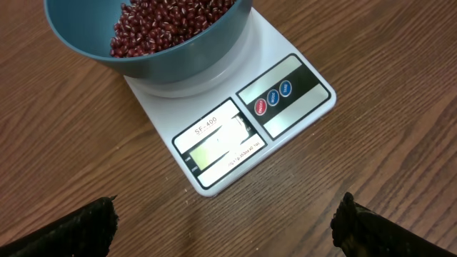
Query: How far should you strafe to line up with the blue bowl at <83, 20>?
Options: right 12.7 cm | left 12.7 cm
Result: left 12.7 cm
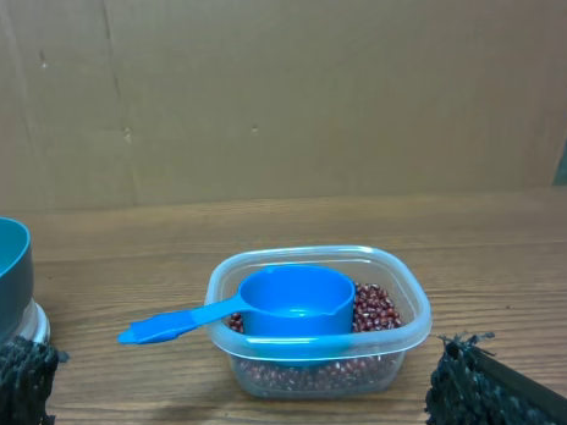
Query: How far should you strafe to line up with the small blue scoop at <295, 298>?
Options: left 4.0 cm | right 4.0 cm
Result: right 4.0 cm
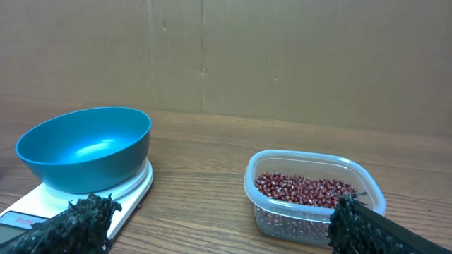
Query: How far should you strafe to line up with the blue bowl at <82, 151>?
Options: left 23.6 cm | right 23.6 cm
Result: left 23.6 cm
